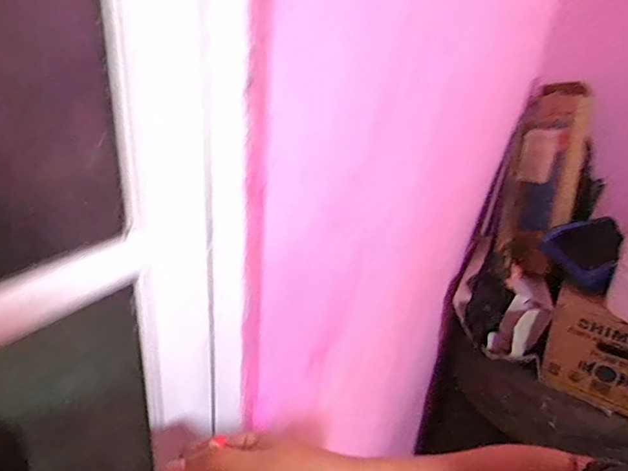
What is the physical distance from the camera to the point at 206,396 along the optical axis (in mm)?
479

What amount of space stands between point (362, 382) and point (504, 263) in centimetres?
53.1

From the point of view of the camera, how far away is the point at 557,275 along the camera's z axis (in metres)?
1.238

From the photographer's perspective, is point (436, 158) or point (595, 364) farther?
point (436, 158)

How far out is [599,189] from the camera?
61.41 inches

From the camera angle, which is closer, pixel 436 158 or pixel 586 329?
pixel 586 329

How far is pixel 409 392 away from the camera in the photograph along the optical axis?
1397 millimetres

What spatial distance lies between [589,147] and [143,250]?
4.829 feet

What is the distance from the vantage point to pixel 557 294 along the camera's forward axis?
1.229 m

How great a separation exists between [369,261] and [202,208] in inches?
41.69

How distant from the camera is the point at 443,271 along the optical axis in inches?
53.37

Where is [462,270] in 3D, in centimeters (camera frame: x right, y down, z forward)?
(40.3, 9.6, 128.6)

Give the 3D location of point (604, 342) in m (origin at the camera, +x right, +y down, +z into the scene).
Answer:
(0.718, 0.265, 1.160)

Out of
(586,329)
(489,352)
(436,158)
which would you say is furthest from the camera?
(436,158)

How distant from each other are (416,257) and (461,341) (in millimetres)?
265

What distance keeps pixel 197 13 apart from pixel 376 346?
47.54 inches

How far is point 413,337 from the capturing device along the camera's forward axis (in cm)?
139.3

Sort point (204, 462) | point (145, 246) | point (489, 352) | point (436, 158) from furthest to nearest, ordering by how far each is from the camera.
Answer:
point (436, 158), point (489, 352), point (145, 246), point (204, 462)

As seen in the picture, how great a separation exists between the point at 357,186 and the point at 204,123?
1097 mm

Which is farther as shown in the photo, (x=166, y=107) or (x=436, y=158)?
(x=436, y=158)

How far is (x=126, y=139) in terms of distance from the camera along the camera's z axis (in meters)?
0.312

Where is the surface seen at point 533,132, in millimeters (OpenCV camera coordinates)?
(667, -312, 1436)

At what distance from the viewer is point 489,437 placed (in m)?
1.357
